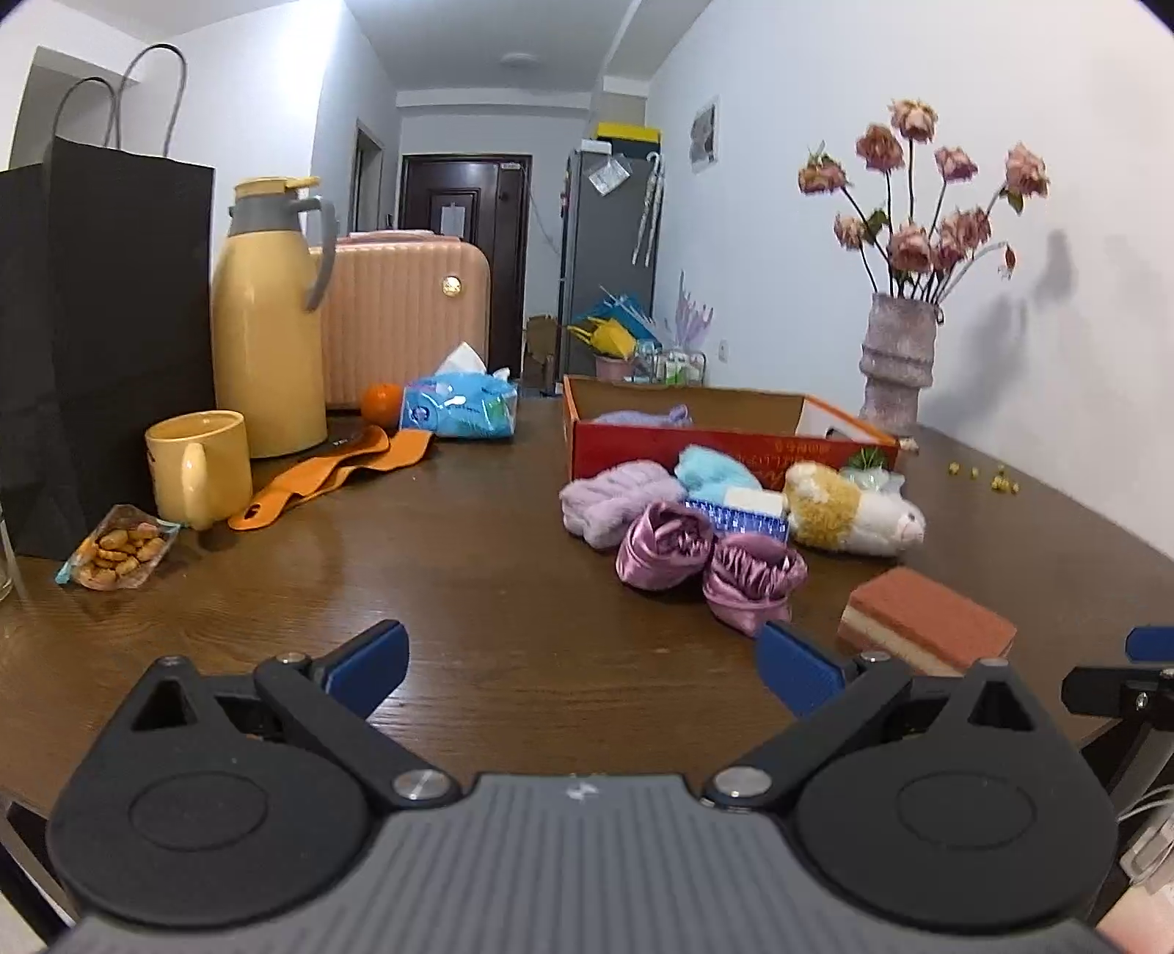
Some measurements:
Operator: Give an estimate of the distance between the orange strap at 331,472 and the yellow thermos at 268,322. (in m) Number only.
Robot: 0.18
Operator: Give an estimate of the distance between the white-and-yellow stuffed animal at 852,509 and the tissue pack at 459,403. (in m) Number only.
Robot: 0.42
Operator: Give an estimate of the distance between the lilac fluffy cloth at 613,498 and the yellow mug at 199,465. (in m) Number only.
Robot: 0.31
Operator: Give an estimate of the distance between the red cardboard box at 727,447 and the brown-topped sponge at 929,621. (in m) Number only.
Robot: 0.25
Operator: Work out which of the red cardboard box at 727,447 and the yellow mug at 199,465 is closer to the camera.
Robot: yellow mug
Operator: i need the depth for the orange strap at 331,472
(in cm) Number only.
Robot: 47
